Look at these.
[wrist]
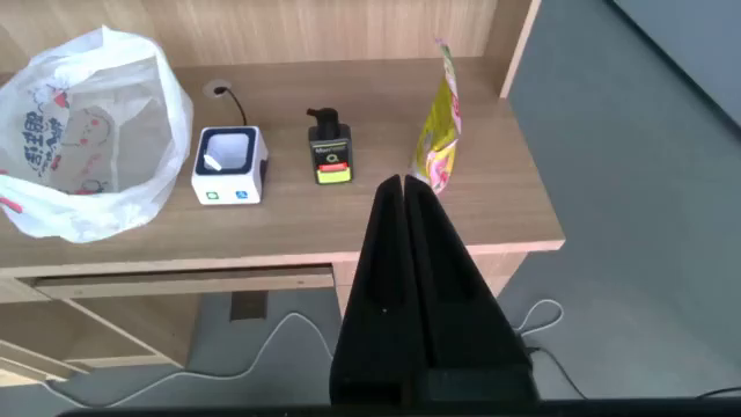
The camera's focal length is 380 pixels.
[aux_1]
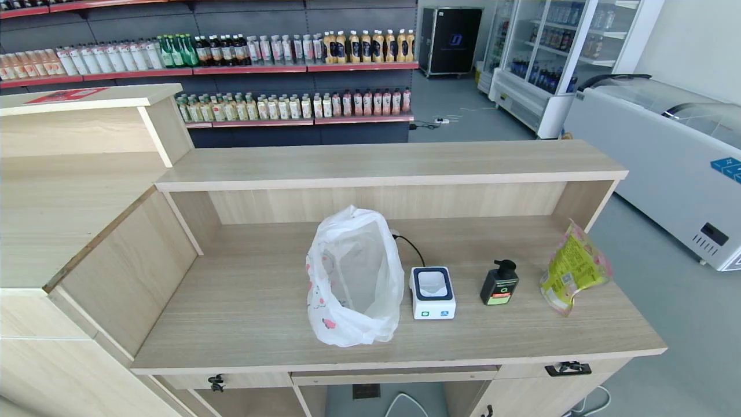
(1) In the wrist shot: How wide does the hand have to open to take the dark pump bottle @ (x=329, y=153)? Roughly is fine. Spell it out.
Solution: six centimetres
